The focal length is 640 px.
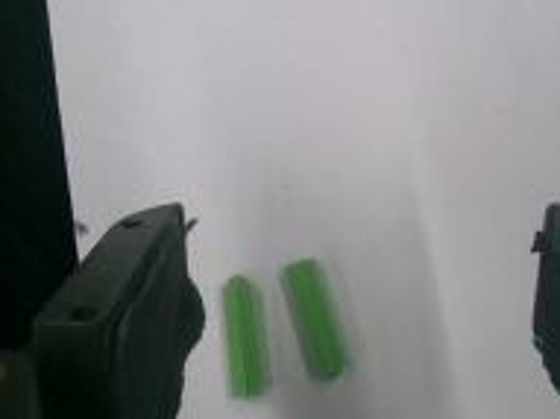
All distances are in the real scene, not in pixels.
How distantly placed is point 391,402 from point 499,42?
0.084 metres

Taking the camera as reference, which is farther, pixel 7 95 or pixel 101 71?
pixel 7 95

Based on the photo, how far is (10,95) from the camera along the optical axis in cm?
25.4

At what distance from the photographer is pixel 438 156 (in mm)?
140

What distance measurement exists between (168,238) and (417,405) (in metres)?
0.073

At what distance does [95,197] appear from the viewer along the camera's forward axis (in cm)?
14.8

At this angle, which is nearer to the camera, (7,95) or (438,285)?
(438,285)

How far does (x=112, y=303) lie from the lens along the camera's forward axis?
0.071 meters

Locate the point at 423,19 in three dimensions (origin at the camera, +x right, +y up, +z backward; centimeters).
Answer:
(3.3, 4.4, -14.4)

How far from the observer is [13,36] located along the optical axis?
26.0cm

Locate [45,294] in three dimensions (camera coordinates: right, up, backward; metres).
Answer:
(-0.086, -0.031, -0.237)

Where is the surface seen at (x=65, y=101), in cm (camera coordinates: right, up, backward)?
(-5.0, 2.5, -15.2)

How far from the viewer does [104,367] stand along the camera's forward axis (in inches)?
2.62

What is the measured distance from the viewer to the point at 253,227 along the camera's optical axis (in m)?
0.143

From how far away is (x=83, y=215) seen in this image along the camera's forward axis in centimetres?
14.8

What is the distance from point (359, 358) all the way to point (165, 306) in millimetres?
63

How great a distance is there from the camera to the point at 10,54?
258 mm

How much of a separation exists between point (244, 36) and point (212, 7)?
0.011m

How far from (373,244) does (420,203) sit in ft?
0.045

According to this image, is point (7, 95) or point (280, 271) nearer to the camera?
point (280, 271)
